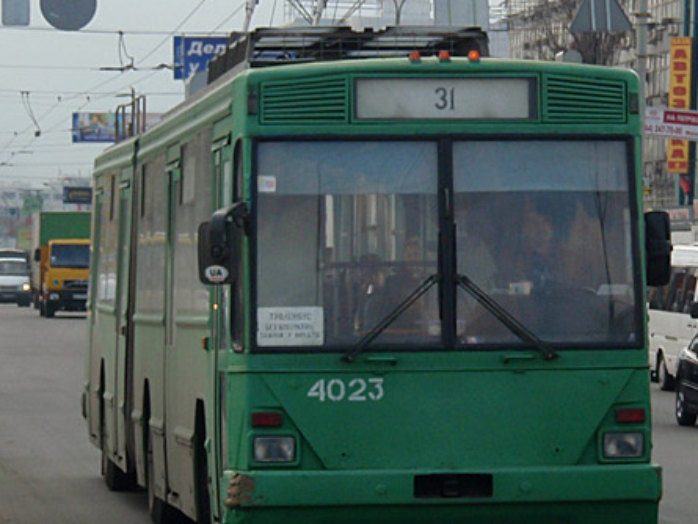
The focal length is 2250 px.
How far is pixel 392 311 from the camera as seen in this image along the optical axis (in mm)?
11784

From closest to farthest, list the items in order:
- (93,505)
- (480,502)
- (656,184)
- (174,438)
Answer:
1. (480,502)
2. (174,438)
3. (93,505)
4. (656,184)

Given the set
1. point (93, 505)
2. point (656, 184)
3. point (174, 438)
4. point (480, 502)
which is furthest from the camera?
point (656, 184)

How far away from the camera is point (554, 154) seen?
12.1 metres

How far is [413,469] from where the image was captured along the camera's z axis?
11609 millimetres

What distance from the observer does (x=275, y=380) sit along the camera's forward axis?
11.7 meters

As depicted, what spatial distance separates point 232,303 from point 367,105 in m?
1.28

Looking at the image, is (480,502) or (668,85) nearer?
(480,502)

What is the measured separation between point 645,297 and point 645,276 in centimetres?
12

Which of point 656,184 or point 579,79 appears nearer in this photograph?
point 579,79

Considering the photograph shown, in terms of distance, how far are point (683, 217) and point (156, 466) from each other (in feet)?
190

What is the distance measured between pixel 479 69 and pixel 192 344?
270 centimetres

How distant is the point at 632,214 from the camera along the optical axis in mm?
12106

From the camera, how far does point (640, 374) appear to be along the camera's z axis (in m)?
11.9

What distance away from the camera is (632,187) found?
12117 millimetres

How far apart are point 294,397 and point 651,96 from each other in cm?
6822

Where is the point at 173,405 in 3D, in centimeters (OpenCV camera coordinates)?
(-112, 91, 1443)

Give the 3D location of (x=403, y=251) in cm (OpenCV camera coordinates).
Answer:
(29, -5, 1185)

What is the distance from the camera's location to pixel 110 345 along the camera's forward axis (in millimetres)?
18438

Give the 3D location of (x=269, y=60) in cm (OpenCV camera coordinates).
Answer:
(-47, -118, 1315)

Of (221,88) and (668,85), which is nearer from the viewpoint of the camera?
(221,88)

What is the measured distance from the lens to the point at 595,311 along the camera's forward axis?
470 inches

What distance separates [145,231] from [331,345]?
5046mm
